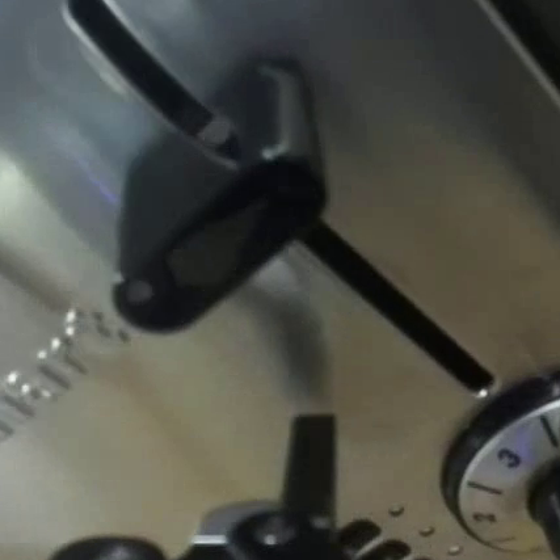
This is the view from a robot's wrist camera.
the black lever at pixel (211, 214) width: 29 mm
the black lever at pixel (211, 214) depth (from camera): 110 mm
